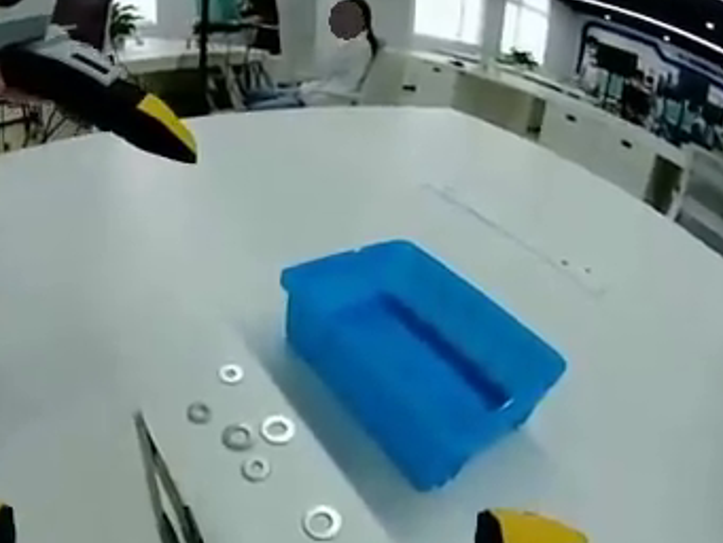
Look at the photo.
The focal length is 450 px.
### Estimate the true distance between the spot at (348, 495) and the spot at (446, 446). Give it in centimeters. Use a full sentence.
Going straight from the spot at (348, 495) to the spot at (446, 446) covers 6 cm.

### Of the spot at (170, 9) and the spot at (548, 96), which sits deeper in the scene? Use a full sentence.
Out of the spot at (170, 9) and the spot at (548, 96), the one further from the camera is the spot at (170, 9).

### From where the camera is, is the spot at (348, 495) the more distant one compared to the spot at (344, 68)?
Nope.

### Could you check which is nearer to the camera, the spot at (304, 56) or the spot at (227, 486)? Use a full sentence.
Measured from the camera, the closer of the spot at (304, 56) and the spot at (227, 486) is the spot at (227, 486).

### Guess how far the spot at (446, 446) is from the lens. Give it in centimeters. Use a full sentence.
The depth of the spot at (446, 446) is 20 cm.

